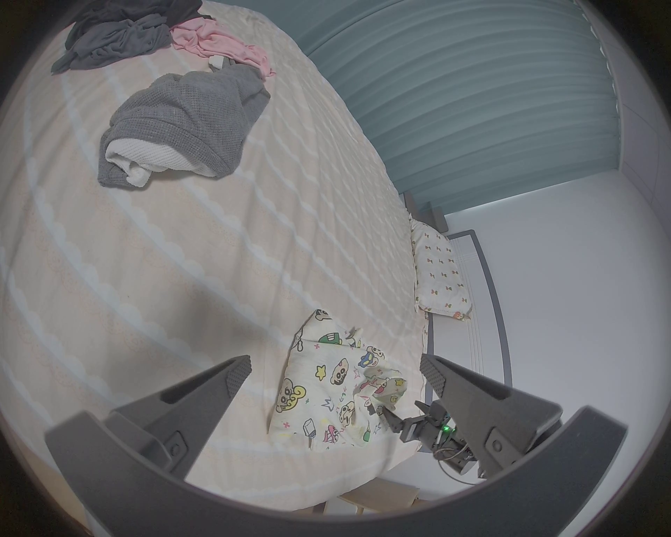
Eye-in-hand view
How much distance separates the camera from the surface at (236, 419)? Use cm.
Approx. 15.6 cm
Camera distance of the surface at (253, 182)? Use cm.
Approx. 24.8 cm
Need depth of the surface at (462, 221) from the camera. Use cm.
Approx. 135.5 cm
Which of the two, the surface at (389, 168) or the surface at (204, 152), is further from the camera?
The surface at (389, 168)
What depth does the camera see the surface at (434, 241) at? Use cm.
Approx. 111.8 cm
